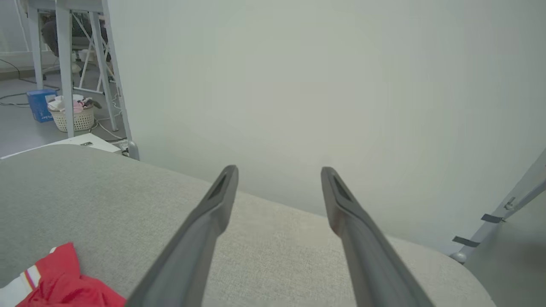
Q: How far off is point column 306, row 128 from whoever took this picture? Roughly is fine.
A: roughly 56 cm
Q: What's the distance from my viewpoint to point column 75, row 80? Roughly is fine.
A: roughly 221 cm
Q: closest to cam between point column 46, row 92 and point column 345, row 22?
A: point column 345, row 22
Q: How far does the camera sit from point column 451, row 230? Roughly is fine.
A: roughly 55 cm
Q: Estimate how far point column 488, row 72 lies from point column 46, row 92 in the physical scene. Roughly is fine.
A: roughly 229 cm
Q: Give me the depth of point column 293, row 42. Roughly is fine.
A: roughly 49 cm
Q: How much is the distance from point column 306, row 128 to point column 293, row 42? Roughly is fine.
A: roughly 21 cm
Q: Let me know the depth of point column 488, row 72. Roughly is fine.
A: roughly 39 cm
